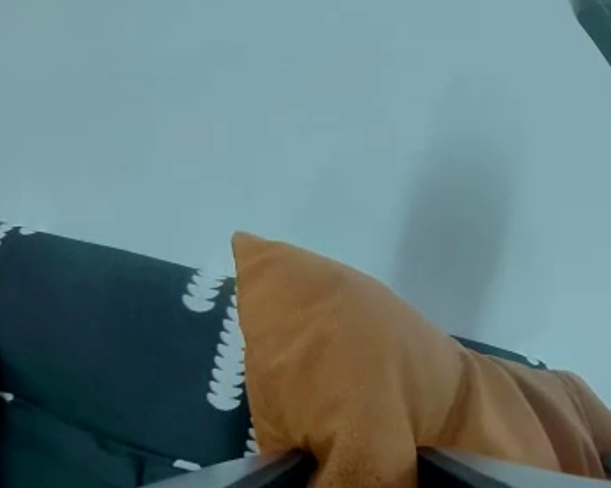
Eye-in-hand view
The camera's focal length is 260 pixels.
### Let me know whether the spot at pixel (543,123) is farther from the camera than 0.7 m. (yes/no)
no

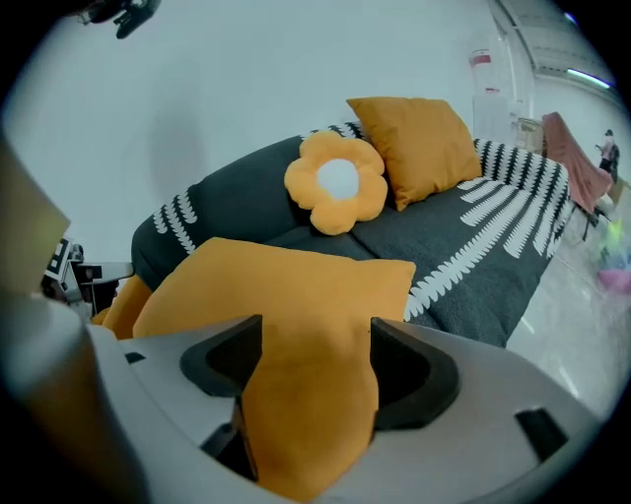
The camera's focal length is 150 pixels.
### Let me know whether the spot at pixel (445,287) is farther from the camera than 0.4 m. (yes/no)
no

